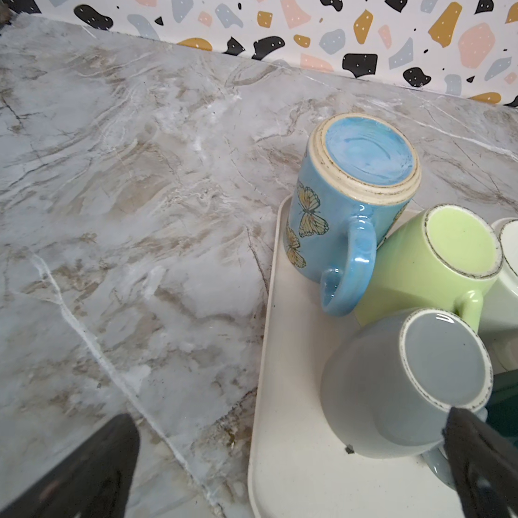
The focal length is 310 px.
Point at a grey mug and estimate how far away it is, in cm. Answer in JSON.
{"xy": [407, 385], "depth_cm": 15.2}
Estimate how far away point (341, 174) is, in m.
0.198
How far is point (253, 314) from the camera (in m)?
0.263
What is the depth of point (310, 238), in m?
0.246
